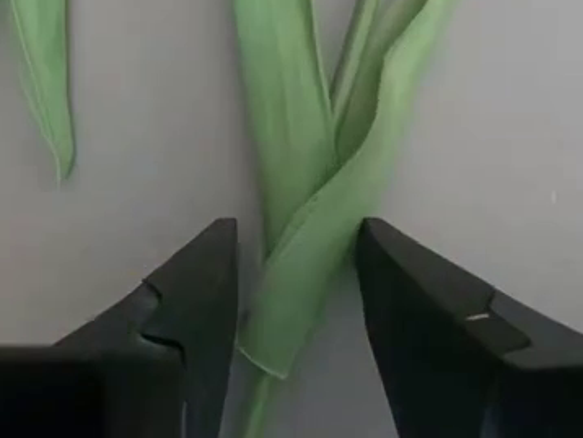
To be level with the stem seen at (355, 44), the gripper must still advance 2.0 centimeters.
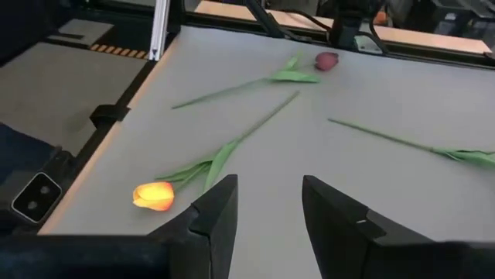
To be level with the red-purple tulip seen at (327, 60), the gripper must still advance 40.1 centimeters.
